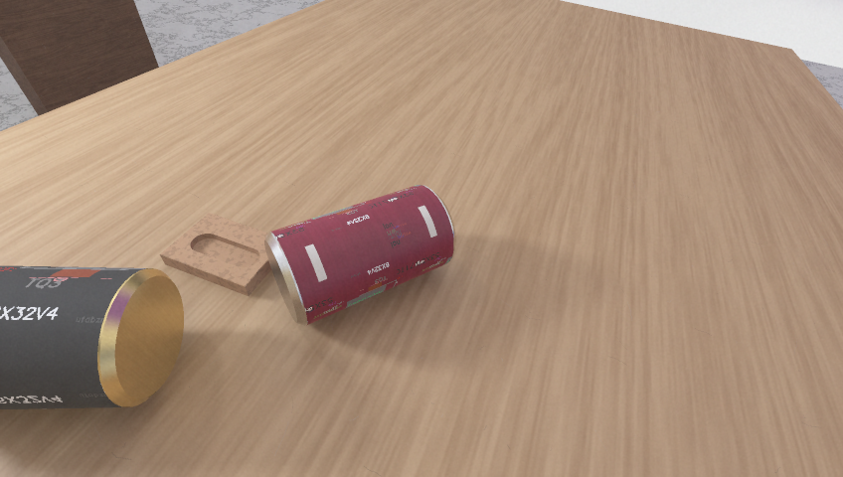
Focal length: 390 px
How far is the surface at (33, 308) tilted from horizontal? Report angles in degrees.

approx. 11 deg

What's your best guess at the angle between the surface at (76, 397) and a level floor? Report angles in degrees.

approx. 84 deg

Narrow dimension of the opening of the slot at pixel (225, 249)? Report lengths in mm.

approx. 20mm

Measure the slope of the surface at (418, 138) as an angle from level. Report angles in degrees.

approx. 0 deg

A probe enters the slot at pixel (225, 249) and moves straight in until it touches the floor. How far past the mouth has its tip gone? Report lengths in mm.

approx. 6mm

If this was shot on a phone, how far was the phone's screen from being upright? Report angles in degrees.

approx. 45 deg

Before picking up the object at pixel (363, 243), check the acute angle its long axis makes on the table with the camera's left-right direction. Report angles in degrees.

approx. 33 deg

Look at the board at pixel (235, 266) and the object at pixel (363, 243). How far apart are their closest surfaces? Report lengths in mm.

approx. 13mm

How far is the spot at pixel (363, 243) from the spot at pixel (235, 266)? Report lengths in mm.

approx. 108mm

